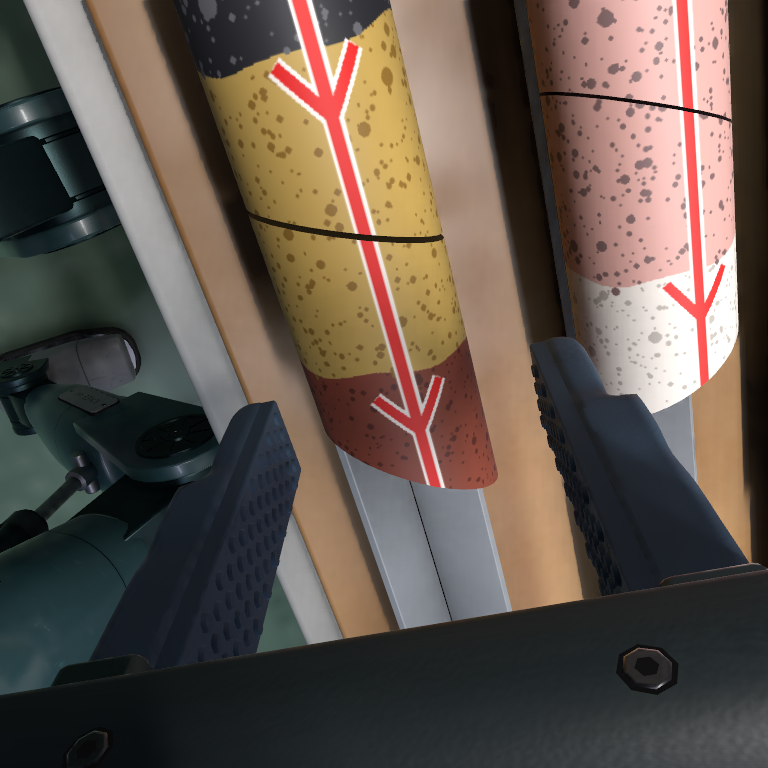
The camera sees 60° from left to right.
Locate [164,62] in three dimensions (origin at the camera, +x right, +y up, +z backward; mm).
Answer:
(-53, 78, -163)

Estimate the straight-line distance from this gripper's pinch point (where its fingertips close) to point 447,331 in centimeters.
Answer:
2.0

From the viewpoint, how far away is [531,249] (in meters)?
0.20

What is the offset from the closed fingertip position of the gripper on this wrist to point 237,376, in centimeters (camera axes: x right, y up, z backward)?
(-4.9, 0.8, -4.6)

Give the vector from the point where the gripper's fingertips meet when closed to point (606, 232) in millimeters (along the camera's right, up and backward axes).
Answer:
(47, 42, -8)

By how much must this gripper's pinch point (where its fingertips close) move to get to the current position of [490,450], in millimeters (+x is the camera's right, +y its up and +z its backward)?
(23, -12, -25)

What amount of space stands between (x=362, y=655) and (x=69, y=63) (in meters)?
0.17

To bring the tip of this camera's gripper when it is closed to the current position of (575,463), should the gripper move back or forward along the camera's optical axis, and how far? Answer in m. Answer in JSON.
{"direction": "back", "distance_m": 0.047}

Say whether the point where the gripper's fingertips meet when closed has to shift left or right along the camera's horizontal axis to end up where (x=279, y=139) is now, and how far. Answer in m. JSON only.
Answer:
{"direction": "left", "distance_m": 0.026}

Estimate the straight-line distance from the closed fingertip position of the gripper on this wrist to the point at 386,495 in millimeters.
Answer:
66

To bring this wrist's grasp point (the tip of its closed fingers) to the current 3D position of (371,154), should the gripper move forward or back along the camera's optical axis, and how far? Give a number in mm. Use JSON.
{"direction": "back", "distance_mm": 20}

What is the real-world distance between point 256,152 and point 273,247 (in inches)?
0.80

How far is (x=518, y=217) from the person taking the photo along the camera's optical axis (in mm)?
200

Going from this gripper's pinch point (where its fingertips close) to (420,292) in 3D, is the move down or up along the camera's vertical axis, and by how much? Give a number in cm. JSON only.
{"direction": "up", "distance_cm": 2.6}

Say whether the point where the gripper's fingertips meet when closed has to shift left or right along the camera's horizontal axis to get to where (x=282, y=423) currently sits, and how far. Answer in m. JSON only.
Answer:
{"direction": "left", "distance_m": 0.029}

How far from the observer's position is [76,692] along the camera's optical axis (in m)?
0.07

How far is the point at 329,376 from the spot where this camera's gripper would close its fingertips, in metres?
0.02

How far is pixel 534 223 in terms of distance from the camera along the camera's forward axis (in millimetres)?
202

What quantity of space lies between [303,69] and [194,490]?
8.0cm

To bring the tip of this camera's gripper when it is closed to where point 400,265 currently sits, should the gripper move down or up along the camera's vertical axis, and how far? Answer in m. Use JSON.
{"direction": "up", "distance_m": 0.031}
